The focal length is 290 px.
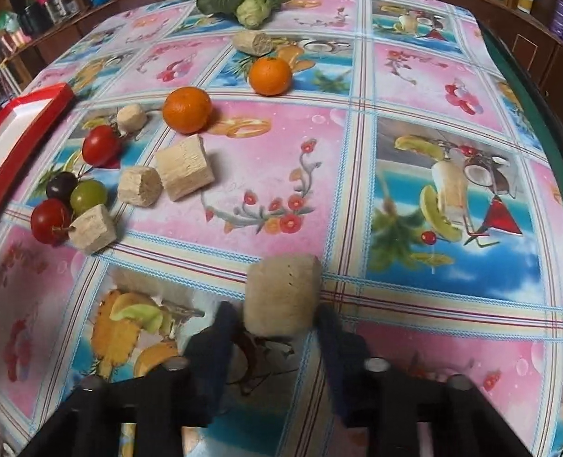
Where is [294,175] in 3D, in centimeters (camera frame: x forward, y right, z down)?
(16.8, 0.8, -3.2)

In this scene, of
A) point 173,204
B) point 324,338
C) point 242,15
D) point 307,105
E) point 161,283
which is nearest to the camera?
point 324,338

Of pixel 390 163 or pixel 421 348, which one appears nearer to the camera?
pixel 421 348

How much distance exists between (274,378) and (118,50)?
1.555 feet

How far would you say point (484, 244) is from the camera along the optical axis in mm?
136

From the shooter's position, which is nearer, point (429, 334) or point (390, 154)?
point (429, 334)

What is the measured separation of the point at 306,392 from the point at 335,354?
4.4cm

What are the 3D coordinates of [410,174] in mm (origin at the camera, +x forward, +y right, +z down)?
(164, 80, -34)

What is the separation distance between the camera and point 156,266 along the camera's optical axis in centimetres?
14.5

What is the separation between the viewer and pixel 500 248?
0.134 meters

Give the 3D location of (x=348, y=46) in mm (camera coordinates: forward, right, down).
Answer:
(254, 72, -193)

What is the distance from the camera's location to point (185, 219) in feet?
0.522

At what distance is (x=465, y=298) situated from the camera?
12.3cm

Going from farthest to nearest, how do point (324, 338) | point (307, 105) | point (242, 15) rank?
point (242, 15)
point (307, 105)
point (324, 338)

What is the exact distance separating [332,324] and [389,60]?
0.262m

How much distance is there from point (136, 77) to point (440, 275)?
33.8cm

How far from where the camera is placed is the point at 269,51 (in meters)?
0.250

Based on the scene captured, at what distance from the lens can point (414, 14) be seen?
290 mm

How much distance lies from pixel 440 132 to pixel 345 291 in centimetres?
14.3

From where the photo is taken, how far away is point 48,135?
9.15 inches

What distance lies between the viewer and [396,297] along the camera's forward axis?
0.128 m

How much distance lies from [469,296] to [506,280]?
3.1cm

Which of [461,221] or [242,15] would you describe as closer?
[461,221]
